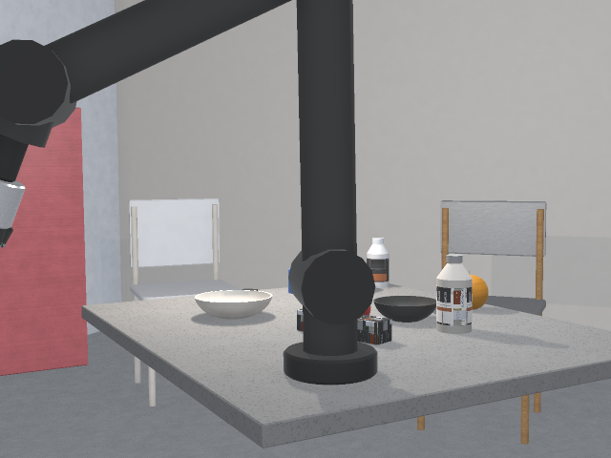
Give me the range from the camera to the bowl at (405, 311).
a: 3.143 m
b: 0.678 m
c: 1.460 m
c: 1.460 m
What depth would a depth sensor at the camera report for the bottle at (453, 298)?
a: 3.004 m
b: 1.381 m
b: 1.381 m
How far away does the surface at (389, 300) sit from the point where this was shot?
a: 0.951 m
b: 2.605 m
c: 1.574 m
c: 1.574 m
How far is the surface at (299, 16) from where the picture was taken?
a: 0.708 m
b: 1.068 m
b: 1.068 m
Distance, the surface at (477, 385) to the bottle at (453, 298)?
a: 0.340 m
b: 0.646 m
a: 0.340 m
Which of the surface at (362, 326) or the surface at (356, 304) is the shorter distance from the camera?
a: the surface at (356, 304)
b: the surface at (362, 326)
a: the surface at (356, 304)
What distance is there between the surface at (340, 366) and the bowl at (405, 311)?
a: 0.681 m
b: 0.434 m
b: 0.434 m
